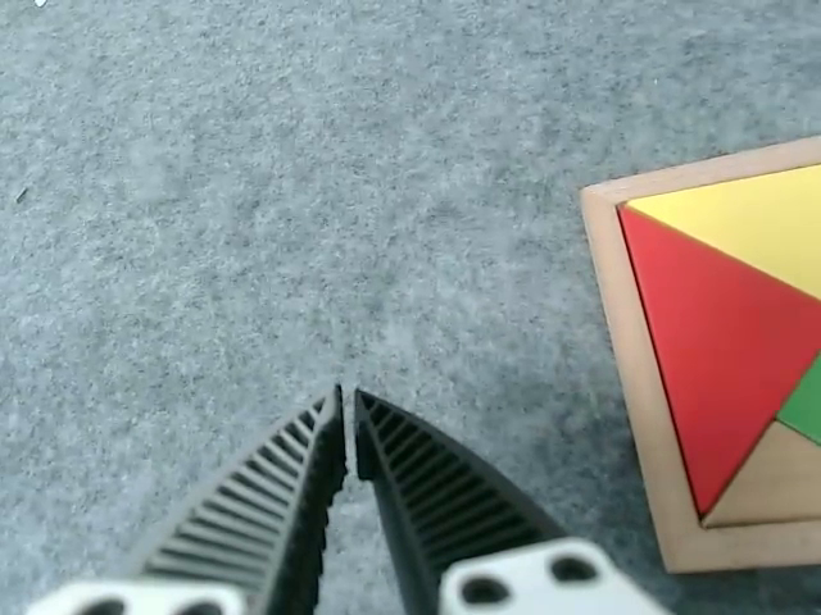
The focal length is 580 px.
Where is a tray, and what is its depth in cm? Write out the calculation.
Pixel: (642, 386)
Edge pixels: (700, 161), (726, 569)
Apparent span = sqrt((726 - 700)**2 + (569 - 161)**2) = 409 px
True span ~ 12.0 cm
Depth = focal length * true span / apparent span = 580 * 12.0 / 409 = 17.0 cm
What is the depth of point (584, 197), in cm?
19.4
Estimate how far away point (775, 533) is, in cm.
13.7
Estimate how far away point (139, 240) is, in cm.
25.7
